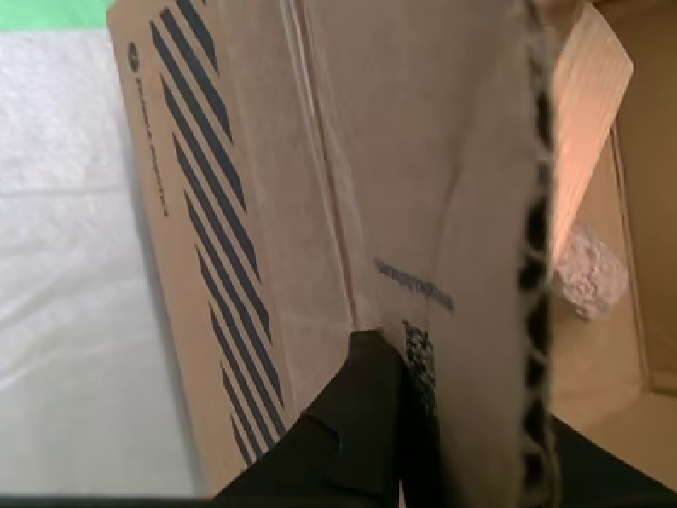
Looking at this photo, what's the depth of pixel <31, 142>?
A. 114.4 centimeters
B. 37.7 centimeters
C. 65.7 centimeters
D. 21.7 centimeters
Answer:
D
Depth to pixel <505, 447>, please.
A. 11.2 centimeters
B. 6.4 centimeters
Answer:
B
Give the depth of pixel <50, 283> relative to the camera.
A. 10.1 centimeters
B. 4.7 centimeters
C. 21.6 centimeters
D. 2.2 centimeters
Answer:
C
Measure how far pixel <289, 440> and pixel <29, 207> are from each other.
A. 17.9 centimeters
B. 30.7 centimeters
C. 52.7 centimeters
D. 90.4 centimeters
Answer:
A
Distance of pixel <289, 440> from camera < 10 centimeters?
A. Yes
B. No
Answer:
A
Estimate how far from the lens pixel <270, 456> is.
A. 13.8 centimeters
B. 6.4 centimeters
Answer:
B
